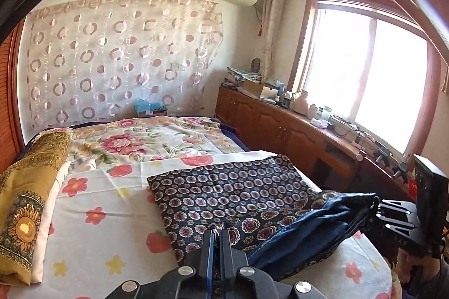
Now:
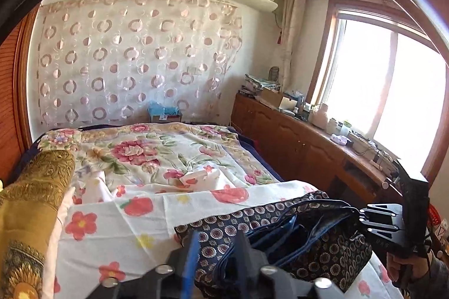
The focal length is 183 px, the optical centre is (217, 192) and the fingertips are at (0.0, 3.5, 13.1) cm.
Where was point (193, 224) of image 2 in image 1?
[161, 174]
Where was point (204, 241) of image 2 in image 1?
[168, 184]
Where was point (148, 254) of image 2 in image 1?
[125, 200]
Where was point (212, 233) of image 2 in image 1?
[175, 180]
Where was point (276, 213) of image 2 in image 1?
[234, 170]
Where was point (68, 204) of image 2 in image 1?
[65, 172]
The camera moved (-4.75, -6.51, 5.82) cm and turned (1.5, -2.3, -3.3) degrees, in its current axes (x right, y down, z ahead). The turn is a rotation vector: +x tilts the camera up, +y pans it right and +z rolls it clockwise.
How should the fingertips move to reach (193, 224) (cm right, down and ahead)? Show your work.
Same point in image 1: (161, 174)
Lens distortion: small
With the camera's turn undone = (161, 174) rotated by (-1.5, 2.3, 3.3) degrees = (170, 176)
Parallax in y = 176 - 224 = -48 px
Pixels from centre = 176 - 192 = -16 px
Depth = (focal length * move down - pixels from centre * move ahead) / parallax = (183 * (-6.51) - (-16) * 5.82) / (-48) = (-1191.33 - (-93.12)) / (-48) = -1098.21 / (-48) = 22.9 cm
Right of the camera = (x - centre x) * depth / focal length = (193 - 217) * 22.9 / 183 = -3.0 cm
Down from the camera = (y - centre y) * depth / focal length = (224 - 192) * 22.9 / 183 = 4.0 cm
Offset = (right, down, depth) - fingertips = (-3.0, 4.0, 22.9) - (0.0, 3.5, 13.1) = (-3.0, 0.5, 9.8) cm
Between the fingers? no
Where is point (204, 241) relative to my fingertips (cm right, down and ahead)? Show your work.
Same point in image 1: (168, 184)
Lens distortion: small
With the camera's turn undone = (168, 184) rotated by (-1.5, 2.3, 3.3) degrees = (176, 186)
Parallax in y = 186 - 241 = -55 px
Pixels from centre = 186 - 192 = -6 px
Depth = (focal length * move down - pixels from centre * move ahead) / parallax = (183 * (-6.51) - (-6) * 5.82) / (-55) = (-1191.33 - (-34.92)) / (-55) = -1156.41 / (-55) = 21.0 cm
Right of the camera = (x - centre x) * depth / focal length = (204 - 217) * 21.0 / 183 = -1.5 cm
Down from the camera = (y - centre y) * depth / focal length = (241 - 192) * 21.0 / 183 = 5.6 cm
Offset = (right, down, depth) - fingertips = (-1.5, 5.6, 21.0) - (0.0, 3.5, 13.1) = (-1.5, 2.1, 7.9) cm
Between the fingers? no
